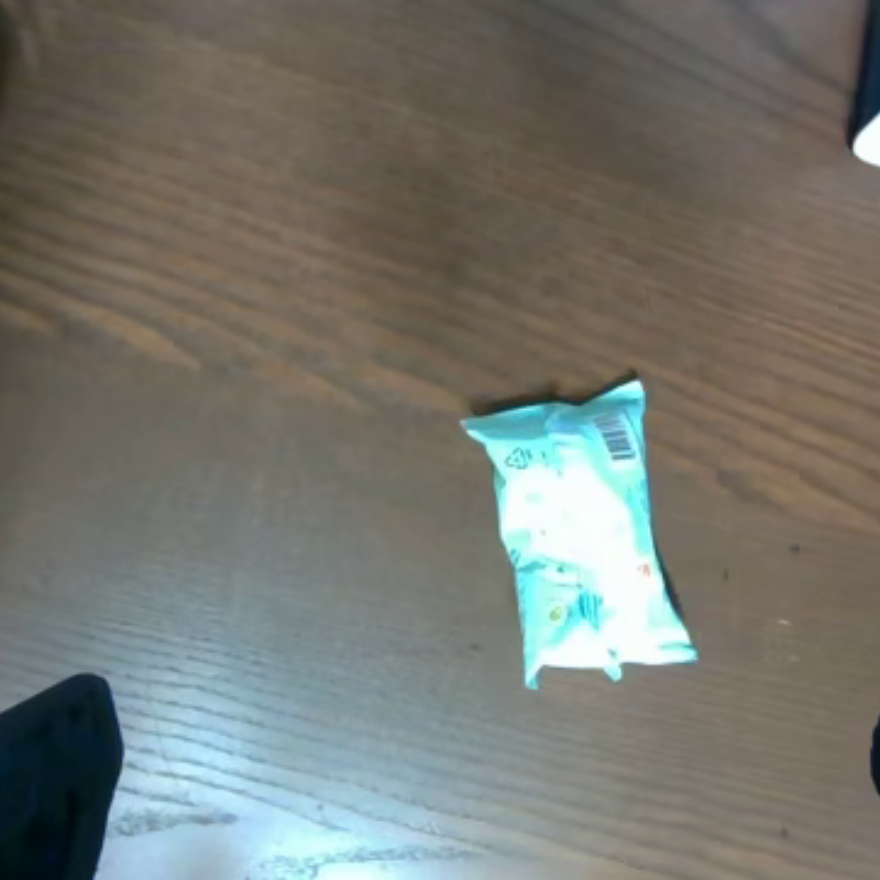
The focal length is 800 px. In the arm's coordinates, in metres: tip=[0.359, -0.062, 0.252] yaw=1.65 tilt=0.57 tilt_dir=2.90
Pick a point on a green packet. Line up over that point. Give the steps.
Green packet: pixel (597, 614)
Where the gripper would land: (372, 565)
Error right in the picture ≈ 0.092 m
Error up in the picture ≈ -0.018 m
Picture right, in the arm's axes = (cos(yaw), sin(yaw)) = (cos(1.65), sin(1.65)) = (-0.079, 0.997)
Picture up, in the arm's axes = (-sin(yaw), cos(yaw)) = (-0.997, -0.079)
Move = error right · picture right + error up · picture up = 0.092 · (-0.079, 0.997) + (-0.018) · (-0.997, -0.079) = (0.011, 0.093) m
Goal = tip + move = (0.359, -0.062) + (0.011, 0.093) = (0.370, 0.031) m
Length of the move = √(0.011² + 0.093²) = 0.094 m
Already lined up (within 0.02 m)? 0.094 ≥ 0.02, so no
